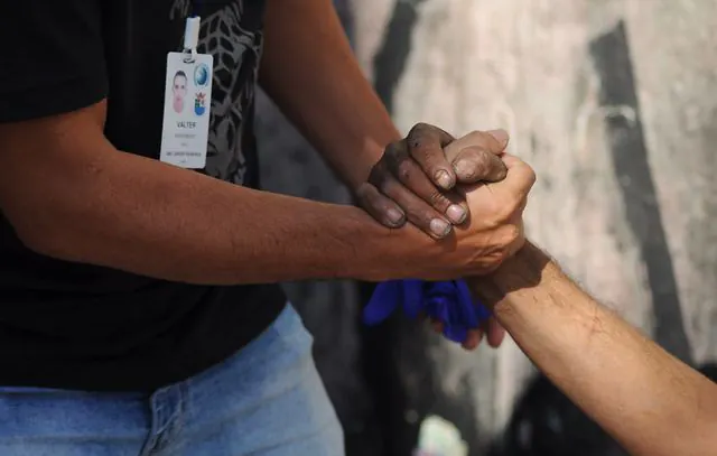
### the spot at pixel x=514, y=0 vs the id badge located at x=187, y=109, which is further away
Looking at the spot at pixel x=514, y=0 and the id badge located at x=187, y=109, the one further back is the spot at pixel x=514, y=0.

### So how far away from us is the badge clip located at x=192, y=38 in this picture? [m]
The distance from the camera to the badge clip located at x=192, y=38 is 1.134 m.

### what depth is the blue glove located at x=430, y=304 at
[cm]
Seen from the camera, the blue glove located at x=430, y=304 lies at a depth of 126.4 cm.

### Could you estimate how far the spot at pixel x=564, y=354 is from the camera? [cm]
From the lens, the spot at pixel x=564, y=354 is about 118.4 cm away.

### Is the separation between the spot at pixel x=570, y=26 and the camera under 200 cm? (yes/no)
Yes.

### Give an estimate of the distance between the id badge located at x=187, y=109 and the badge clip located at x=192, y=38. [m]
The direct distance between the id badge located at x=187, y=109 and the badge clip located at x=192, y=38 works out to 0.051 m.

